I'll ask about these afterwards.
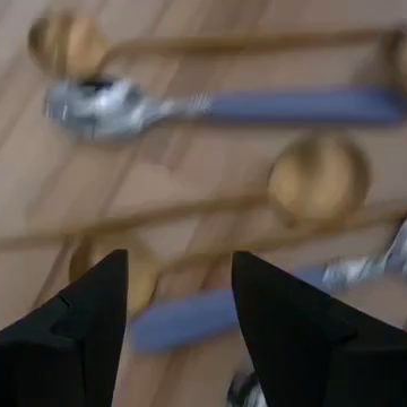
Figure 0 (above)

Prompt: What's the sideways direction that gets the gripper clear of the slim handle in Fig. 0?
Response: Left.

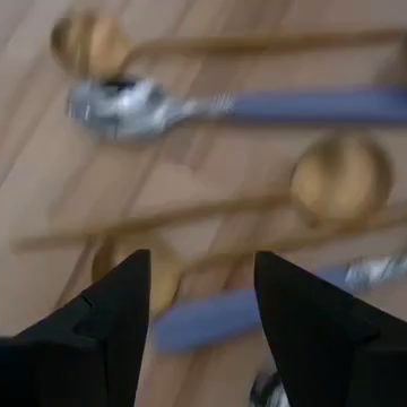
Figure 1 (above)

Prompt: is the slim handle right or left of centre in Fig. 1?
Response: Right.

